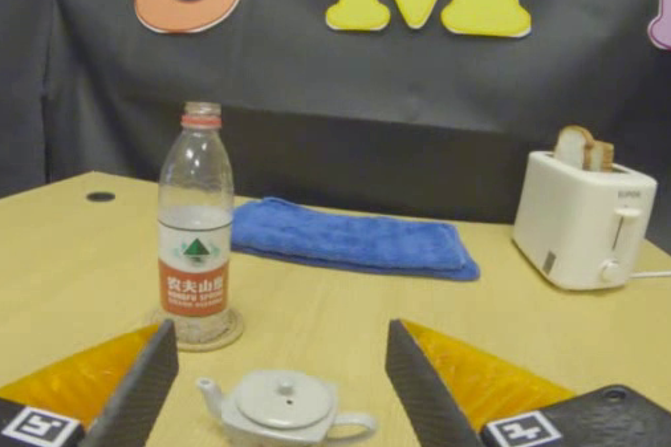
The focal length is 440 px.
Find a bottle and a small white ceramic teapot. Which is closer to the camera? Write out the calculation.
Bottle: pixel (194, 206), depth ~ 30.2 cm
Small white ceramic teapot: pixel (276, 414), depth ~ 18.7 cm
Comparison: 18.7 < 30.2
Answer: small white ceramic teapot
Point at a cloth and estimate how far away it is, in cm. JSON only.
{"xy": [382, 246], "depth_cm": 55.0}
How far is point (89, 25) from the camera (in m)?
0.906
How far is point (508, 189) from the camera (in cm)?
67.5
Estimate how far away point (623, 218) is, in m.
0.392
